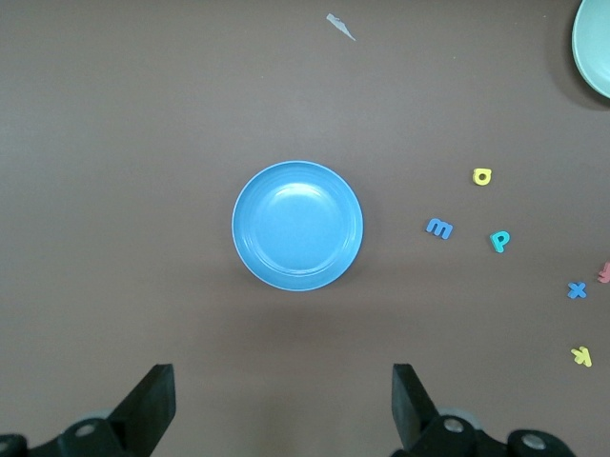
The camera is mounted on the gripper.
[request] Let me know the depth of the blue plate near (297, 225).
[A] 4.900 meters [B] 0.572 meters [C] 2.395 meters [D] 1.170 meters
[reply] [B] 0.572 meters
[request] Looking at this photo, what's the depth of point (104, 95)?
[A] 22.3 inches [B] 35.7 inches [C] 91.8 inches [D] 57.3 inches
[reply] [A] 22.3 inches
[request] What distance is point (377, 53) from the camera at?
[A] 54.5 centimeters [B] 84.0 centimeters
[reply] [A] 54.5 centimeters
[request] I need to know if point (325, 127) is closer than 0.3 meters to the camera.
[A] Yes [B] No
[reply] [B] No
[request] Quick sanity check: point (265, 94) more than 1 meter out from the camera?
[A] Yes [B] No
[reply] [B] No
